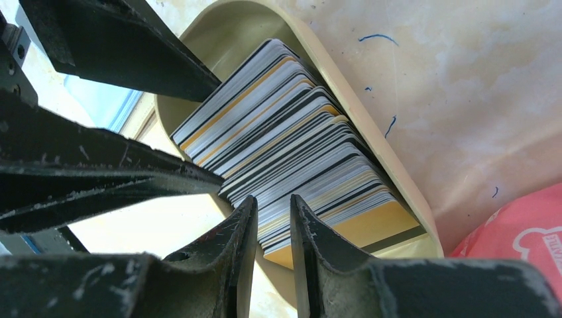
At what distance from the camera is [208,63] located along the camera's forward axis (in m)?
0.182

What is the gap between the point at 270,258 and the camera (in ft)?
0.611

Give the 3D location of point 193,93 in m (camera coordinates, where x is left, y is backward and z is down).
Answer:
(0.045, -0.147, -0.035)

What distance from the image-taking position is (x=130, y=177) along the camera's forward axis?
0.336 feet

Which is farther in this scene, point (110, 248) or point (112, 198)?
point (110, 248)

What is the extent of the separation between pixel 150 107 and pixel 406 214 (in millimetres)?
201

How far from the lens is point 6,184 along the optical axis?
0.297 feet

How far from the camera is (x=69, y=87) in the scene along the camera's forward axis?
0.836ft

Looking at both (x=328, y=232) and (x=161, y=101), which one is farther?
(x=161, y=101)

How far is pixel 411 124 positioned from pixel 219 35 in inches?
4.79

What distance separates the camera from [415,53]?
15.3 cm

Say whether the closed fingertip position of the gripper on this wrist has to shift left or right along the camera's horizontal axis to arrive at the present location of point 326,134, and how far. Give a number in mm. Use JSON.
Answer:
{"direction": "right", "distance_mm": 26}

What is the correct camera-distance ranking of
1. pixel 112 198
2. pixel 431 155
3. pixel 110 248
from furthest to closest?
pixel 110 248
pixel 431 155
pixel 112 198

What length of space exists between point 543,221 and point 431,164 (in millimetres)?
59

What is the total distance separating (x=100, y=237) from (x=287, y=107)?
28.5 cm

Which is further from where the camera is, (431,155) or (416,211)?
(431,155)

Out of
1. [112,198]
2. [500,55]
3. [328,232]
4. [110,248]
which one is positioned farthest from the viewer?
[110,248]

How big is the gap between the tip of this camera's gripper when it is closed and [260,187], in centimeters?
1.8

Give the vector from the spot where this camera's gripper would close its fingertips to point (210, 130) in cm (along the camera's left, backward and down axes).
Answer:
(3.4, -0.6, -3.7)

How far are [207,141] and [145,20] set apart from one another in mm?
67

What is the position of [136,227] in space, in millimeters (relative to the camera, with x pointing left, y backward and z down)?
(144, -282, 66)

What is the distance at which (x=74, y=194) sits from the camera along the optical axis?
9.9cm

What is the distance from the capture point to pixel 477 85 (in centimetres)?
14.7

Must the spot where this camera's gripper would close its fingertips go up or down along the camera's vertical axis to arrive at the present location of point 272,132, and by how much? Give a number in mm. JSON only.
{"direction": "up", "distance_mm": 35}

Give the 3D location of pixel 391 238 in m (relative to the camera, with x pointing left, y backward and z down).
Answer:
(-0.063, -0.164, 0.045)

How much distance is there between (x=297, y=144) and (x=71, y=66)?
110mm

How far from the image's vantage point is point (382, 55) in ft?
0.520
